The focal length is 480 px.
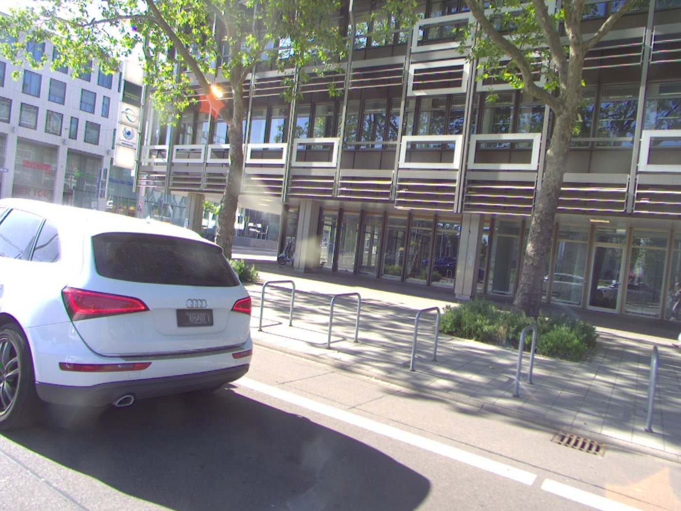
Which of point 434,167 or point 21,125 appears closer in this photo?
point 434,167

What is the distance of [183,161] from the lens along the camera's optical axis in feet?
76.6

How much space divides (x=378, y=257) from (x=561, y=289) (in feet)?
32.5

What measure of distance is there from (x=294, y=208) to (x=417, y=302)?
1150cm

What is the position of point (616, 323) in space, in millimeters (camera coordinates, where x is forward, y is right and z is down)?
(14599, 8747, 2063)

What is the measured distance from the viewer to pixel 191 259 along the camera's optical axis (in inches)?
158

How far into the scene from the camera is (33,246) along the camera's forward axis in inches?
167

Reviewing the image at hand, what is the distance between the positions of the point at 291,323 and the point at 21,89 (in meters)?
59.3

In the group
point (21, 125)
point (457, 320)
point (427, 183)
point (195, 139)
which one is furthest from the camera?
point (21, 125)

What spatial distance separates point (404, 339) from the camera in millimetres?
9074

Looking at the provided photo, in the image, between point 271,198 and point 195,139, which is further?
point 195,139

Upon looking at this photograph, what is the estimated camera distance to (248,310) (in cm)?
409

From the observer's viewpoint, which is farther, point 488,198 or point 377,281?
point 377,281

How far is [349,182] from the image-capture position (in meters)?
18.0

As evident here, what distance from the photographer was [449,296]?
18.0m

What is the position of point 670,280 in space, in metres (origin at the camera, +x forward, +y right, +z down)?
(15.69, 11.30, 0.82)

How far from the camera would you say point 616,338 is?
38.3ft

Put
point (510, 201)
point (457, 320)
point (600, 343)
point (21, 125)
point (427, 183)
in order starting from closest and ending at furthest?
point (457, 320), point (600, 343), point (510, 201), point (427, 183), point (21, 125)

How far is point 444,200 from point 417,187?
192 centimetres

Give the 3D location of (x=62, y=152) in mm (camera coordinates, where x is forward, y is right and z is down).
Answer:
(57973, -32612, -11697)

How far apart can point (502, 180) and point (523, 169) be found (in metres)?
0.70

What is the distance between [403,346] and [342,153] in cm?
1129

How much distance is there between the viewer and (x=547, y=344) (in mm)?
9013
